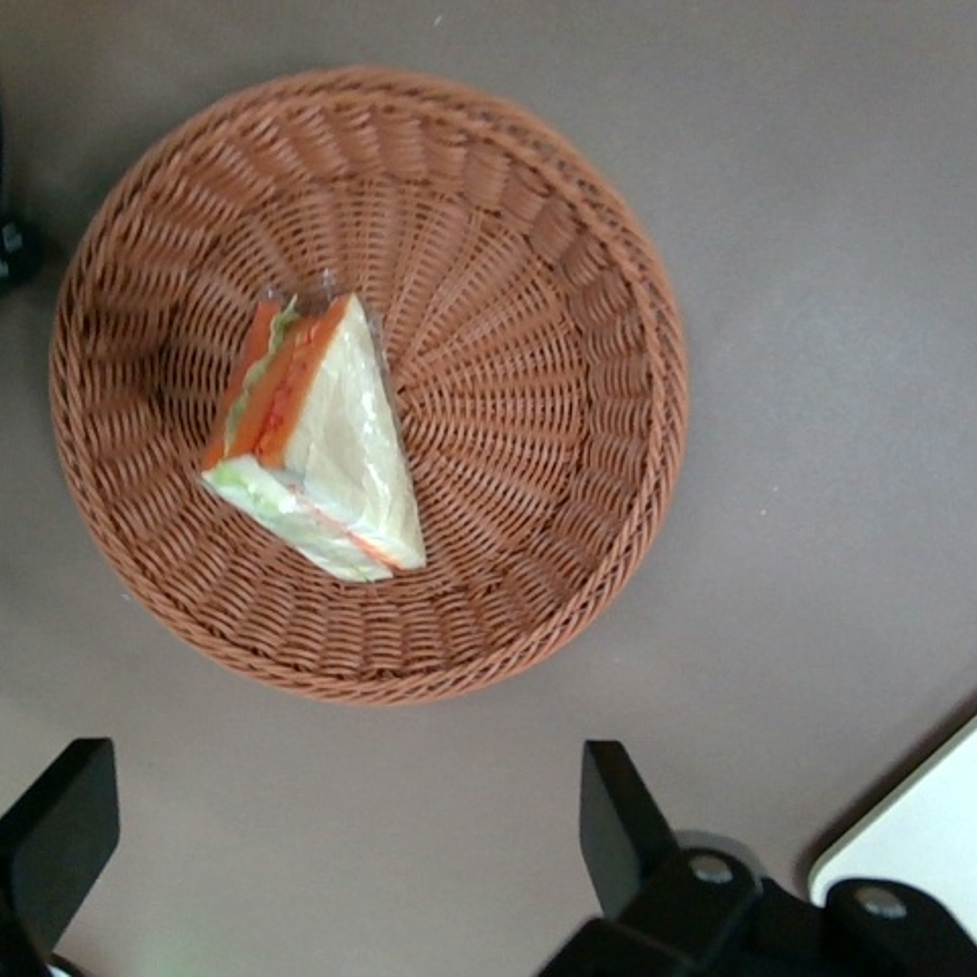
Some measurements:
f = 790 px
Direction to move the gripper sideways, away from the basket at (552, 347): left.
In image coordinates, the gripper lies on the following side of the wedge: right.
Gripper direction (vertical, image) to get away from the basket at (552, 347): down.
